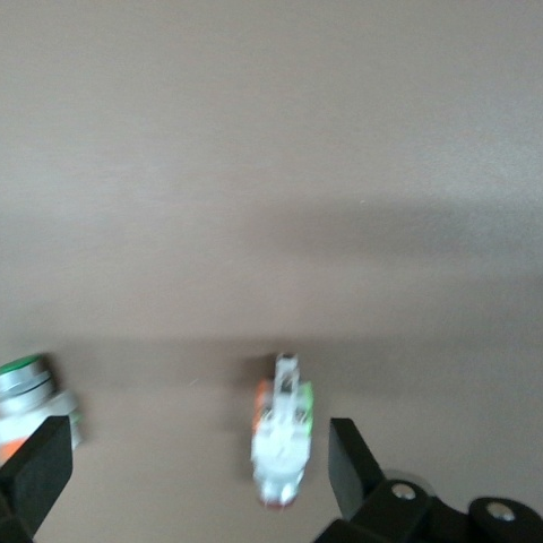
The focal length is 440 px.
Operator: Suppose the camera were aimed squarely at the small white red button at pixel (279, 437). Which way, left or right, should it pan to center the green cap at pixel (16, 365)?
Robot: Left.
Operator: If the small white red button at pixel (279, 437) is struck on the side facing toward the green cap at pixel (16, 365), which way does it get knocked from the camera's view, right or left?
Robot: Right.
